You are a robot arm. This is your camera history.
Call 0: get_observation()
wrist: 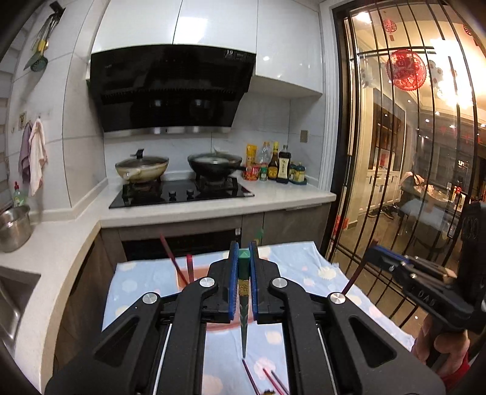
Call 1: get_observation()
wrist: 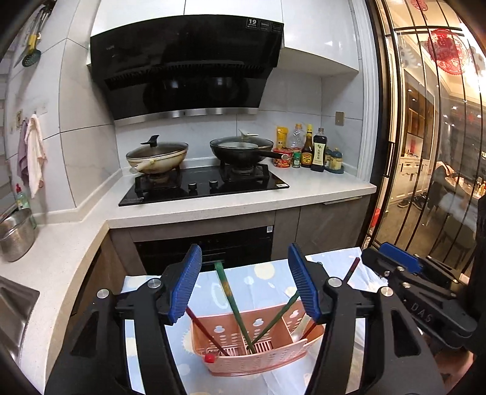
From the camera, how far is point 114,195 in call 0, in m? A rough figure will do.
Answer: 0.90
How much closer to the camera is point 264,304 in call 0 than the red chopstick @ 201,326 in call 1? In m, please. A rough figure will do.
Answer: 0.13
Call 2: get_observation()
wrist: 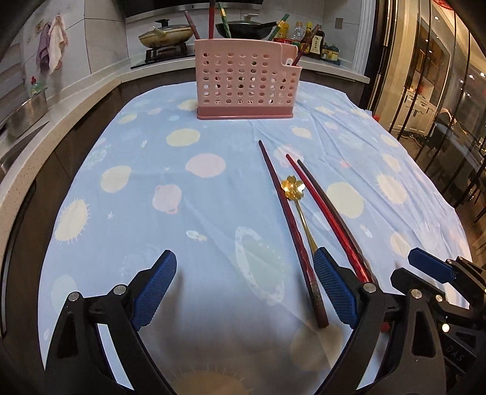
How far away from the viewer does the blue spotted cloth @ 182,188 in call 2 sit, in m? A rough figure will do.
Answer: 0.20
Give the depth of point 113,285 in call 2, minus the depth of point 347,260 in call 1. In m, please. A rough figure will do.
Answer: -0.35
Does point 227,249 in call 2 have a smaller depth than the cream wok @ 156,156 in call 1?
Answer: yes
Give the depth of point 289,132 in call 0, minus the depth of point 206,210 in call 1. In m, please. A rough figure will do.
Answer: 0.83
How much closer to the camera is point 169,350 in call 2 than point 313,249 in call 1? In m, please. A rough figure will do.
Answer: 0.83
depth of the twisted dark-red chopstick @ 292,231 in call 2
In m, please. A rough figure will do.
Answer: 0.17
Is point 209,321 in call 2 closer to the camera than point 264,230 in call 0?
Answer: yes
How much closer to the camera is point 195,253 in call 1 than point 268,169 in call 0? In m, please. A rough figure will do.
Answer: 1.22
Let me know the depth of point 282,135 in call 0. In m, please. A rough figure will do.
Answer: 1.49
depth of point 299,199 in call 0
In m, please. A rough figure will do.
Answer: 1.00
